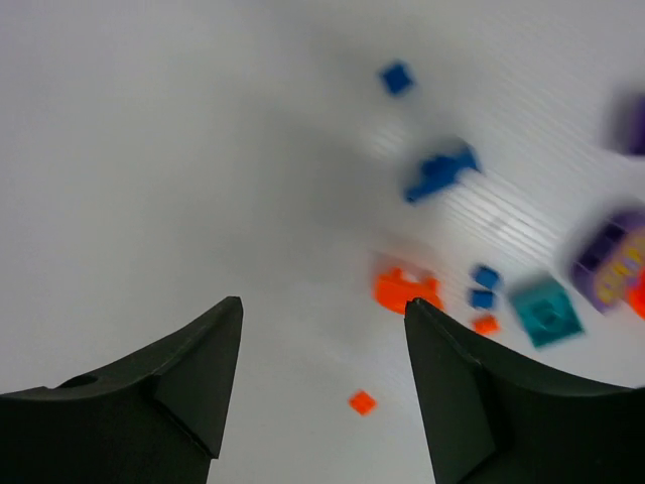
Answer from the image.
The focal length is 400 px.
If a vertical line is drawn on the image halfway between the small teal brick at <542, 307> and the tiny orange brick at <361, 402>, is the tiny orange brick at <361, 402> to its right or left?
left
If the photo were mistakenly rotated 180 degrees and then flipped top-to-bottom, which side of centre would the small teal brick at <542, 307> be on, right or left?
left
